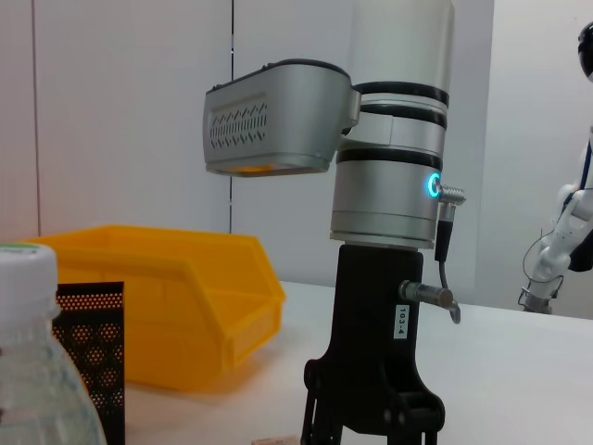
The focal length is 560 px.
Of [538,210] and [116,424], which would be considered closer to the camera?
[116,424]

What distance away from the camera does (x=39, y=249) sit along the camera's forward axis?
0.521ft

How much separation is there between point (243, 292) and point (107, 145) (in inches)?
10.04

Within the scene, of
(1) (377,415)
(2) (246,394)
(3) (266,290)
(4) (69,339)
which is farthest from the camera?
(3) (266,290)

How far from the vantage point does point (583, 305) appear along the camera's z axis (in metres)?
2.29

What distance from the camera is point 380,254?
0.927 feet

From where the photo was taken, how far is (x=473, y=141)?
830mm

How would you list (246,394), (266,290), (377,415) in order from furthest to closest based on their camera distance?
(266,290)
(246,394)
(377,415)

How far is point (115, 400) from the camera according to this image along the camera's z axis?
1.183 ft

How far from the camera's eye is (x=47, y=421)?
0.512ft

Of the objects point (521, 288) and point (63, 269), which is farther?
point (521, 288)

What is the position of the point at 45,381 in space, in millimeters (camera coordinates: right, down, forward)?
(-69, 44, 160)

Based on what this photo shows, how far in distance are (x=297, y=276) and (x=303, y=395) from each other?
17.71 inches

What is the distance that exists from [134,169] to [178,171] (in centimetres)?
10.1

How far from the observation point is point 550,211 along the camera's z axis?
220.2 cm

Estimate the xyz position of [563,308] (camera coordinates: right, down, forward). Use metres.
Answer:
(1.112, 0.339, 2.319)

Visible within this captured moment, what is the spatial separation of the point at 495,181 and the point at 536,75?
423mm

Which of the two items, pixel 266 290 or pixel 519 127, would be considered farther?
pixel 519 127

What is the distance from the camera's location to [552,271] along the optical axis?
75.91 inches

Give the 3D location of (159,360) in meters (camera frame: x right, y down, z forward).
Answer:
(-0.111, 0.115, 0.481)

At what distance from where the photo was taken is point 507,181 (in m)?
2.24

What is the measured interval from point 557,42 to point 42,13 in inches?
81.11

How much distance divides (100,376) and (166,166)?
47.1 centimetres
